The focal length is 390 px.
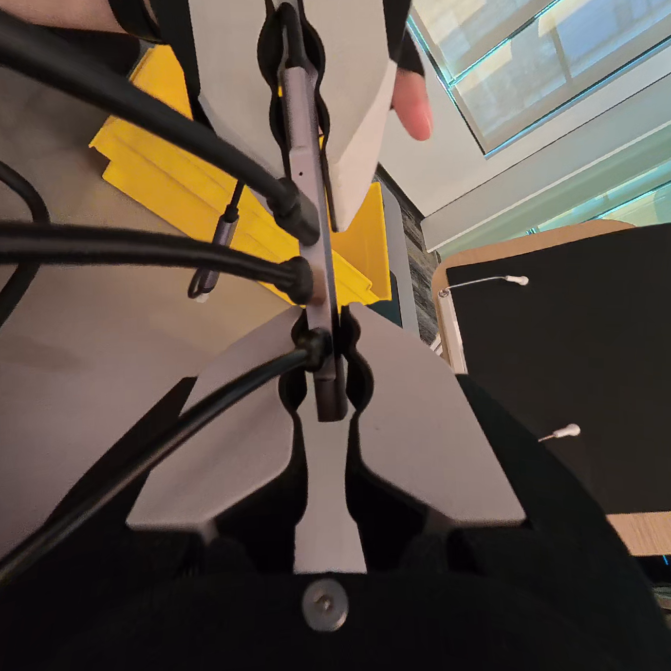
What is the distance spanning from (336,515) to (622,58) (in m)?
3.748

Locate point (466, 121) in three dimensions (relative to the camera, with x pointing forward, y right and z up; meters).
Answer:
(3.063, 1.016, 1.669)

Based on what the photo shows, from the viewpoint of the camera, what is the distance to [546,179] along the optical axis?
3.095m

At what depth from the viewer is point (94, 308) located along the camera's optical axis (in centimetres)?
27.7

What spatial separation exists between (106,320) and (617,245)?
51.3 centimetres

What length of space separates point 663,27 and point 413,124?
12.339 feet

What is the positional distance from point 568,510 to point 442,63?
334.6cm

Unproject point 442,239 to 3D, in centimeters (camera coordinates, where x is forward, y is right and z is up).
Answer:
(355.3, 95.6, 86.7)

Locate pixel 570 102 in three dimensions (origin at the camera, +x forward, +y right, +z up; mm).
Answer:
(2951, 1752, 1748)

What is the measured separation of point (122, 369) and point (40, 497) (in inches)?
3.57

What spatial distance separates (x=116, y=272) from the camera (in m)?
0.300

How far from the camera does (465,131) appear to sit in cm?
308.8

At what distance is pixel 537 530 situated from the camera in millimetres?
64

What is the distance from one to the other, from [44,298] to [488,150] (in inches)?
145.79

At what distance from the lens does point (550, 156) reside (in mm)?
3154

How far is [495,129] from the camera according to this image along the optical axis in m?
3.141

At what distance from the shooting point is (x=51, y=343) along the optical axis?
0.249 meters

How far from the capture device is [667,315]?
392 millimetres
